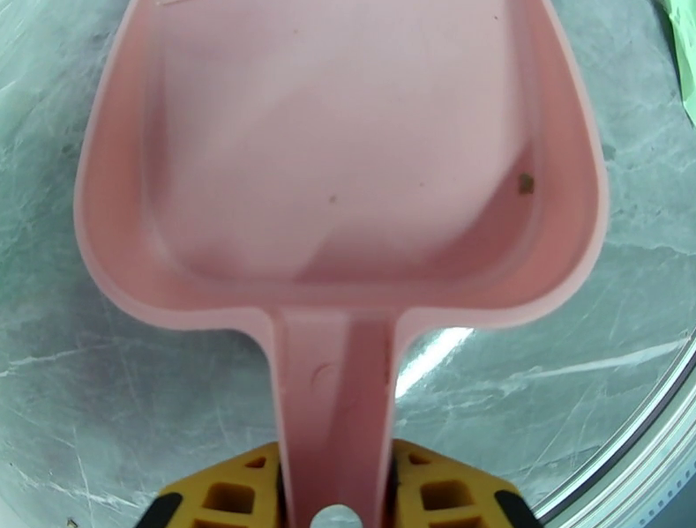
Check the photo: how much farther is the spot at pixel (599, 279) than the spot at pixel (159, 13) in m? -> ~0.021 meters
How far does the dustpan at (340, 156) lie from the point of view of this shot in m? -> ~0.104 meters
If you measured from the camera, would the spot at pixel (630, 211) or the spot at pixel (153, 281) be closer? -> The spot at pixel (153, 281)
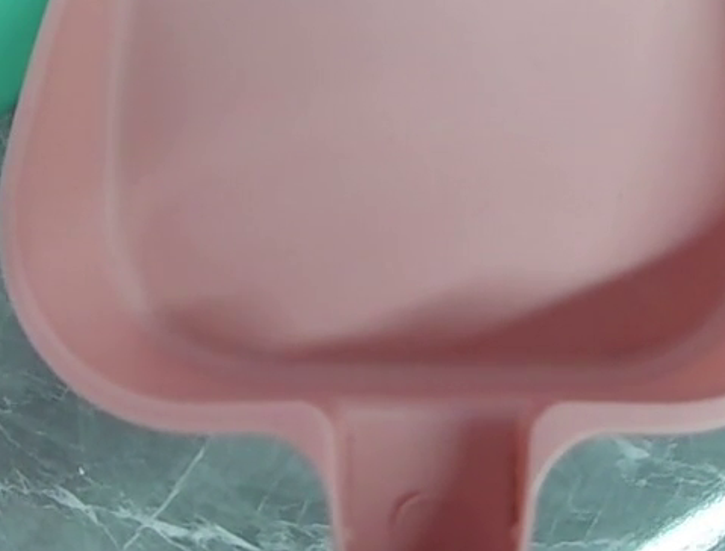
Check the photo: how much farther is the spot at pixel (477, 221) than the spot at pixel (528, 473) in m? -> ~0.039 meters
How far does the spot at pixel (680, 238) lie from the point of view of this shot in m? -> ~0.103 meters
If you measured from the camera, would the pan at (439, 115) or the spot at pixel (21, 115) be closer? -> The spot at pixel (21, 115)
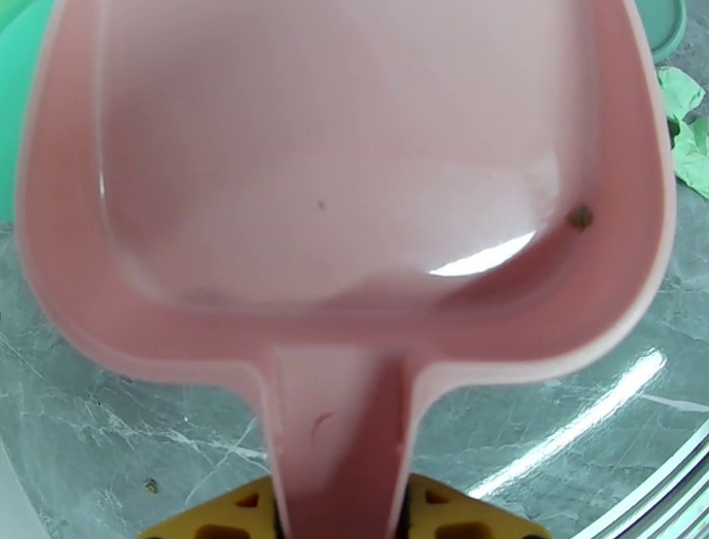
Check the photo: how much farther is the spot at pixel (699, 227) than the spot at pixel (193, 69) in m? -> ~0.165 meters
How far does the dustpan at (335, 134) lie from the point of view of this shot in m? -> ~0.092 meters
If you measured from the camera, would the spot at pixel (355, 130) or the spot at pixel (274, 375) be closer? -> The spot at pixel (274, 375)
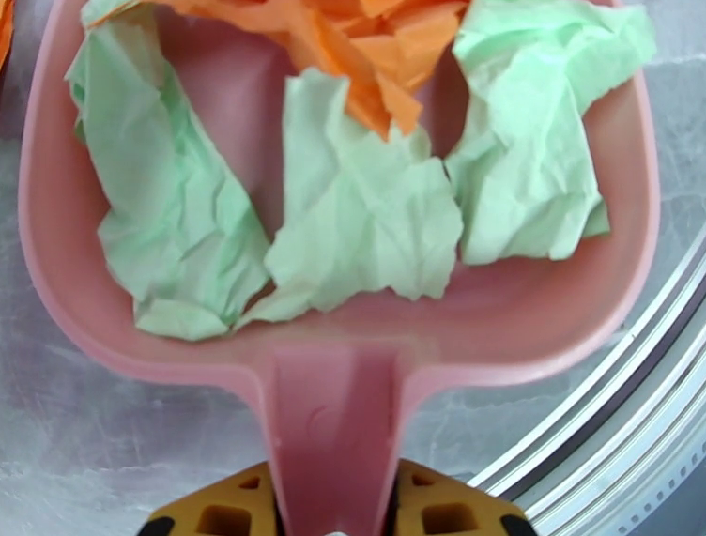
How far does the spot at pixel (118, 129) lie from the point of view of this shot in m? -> ~0.065 meters
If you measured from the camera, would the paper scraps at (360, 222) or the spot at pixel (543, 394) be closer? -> The paper scraps at (360, 222)
